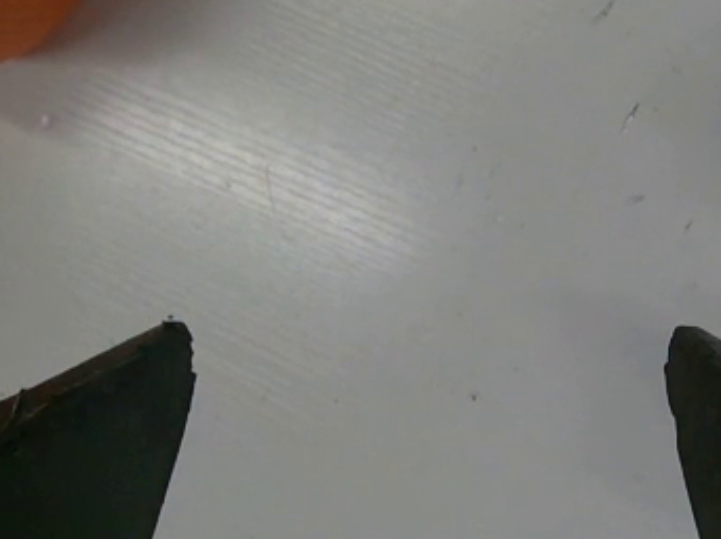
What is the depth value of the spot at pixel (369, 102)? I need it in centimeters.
31.0 centimeters
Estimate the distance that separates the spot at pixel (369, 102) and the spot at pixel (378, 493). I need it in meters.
0.161 meters
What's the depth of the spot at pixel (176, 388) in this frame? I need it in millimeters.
149 millimeters
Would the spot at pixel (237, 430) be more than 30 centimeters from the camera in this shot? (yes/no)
yes
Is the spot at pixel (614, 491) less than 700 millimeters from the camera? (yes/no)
yes
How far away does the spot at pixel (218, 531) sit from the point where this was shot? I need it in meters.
0.385 meters
